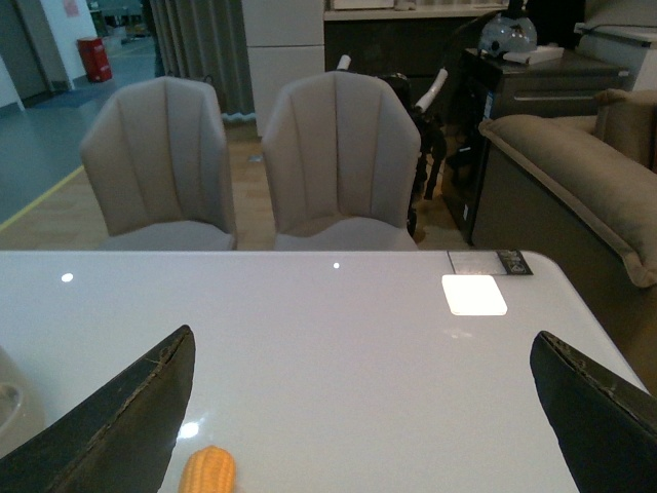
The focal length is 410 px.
Prompt: So how far is the spot at (x=450, y=433) from the spot at (x=612, y=248) (inches)? Reply in plain English.
Response: Between the spot at (x=450, y=433) and the spot at (x=612, y=248), the distance is 31.6 inches.

Prompt: which one is more distant the spot at (x=383, y=389) or the spot at (x=168, y=169)
Reply in plain English.
Response: In terms of distance to the camera, between the spot at (x=383, y=389) and the spot at (x=168, y=169) the larger belongs to the spot at (x=168, y=169).

Prompt: For this image, determine the depth of the spot at (x=612, y=248). In inches, please. Reply in plain English.
Response: Seen from the camera, the spot at (x=612, y=248) lies at a depth of 39.4 inches.

Prompt: How far off is the spot at (x=555, y=180) from whoever took this picture (inches)? Reply in plain English.
Response: The spot at (x=555, y=180) lies at roughly 48.6 inches from the camera.

Prompt: The spot at (x=322, y=373) and the spot at (x=450, y=433): which of them is farther from the lens? Reply in plain English.
Response: Measured from the camera, the farther of the spot at (x=322, y=373) and the spot at (x=450, y=433) is the spot at (x=322, y=373).

